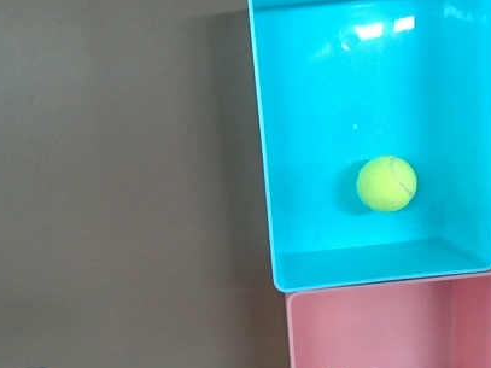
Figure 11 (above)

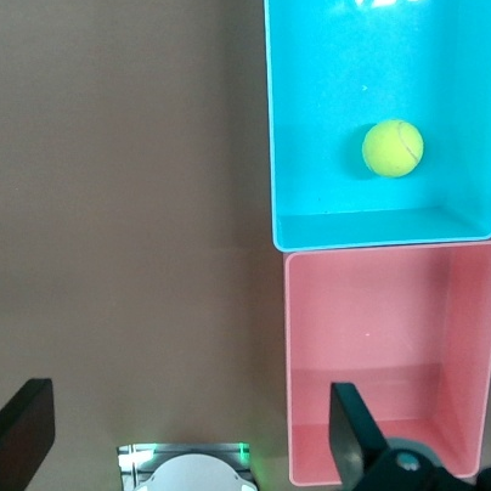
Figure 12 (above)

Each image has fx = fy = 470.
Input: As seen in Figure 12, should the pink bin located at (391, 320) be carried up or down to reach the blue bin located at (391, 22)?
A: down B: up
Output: B: up
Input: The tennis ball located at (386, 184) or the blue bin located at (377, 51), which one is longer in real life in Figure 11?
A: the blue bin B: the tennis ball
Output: A: the blue bin
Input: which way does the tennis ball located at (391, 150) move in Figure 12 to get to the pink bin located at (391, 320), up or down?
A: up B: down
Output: B: down
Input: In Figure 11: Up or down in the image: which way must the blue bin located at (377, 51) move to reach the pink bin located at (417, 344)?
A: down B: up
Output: A: down
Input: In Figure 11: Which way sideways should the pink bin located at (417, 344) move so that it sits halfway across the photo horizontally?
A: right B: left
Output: B: left
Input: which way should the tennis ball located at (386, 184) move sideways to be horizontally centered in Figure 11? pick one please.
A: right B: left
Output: B: left
